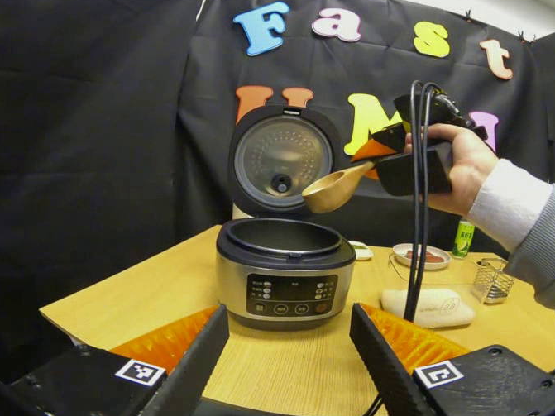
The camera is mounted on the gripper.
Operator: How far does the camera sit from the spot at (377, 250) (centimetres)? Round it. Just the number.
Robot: 85
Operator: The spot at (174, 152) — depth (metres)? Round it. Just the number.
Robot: 1.00
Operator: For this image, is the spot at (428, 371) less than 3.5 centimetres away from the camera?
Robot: Nope.
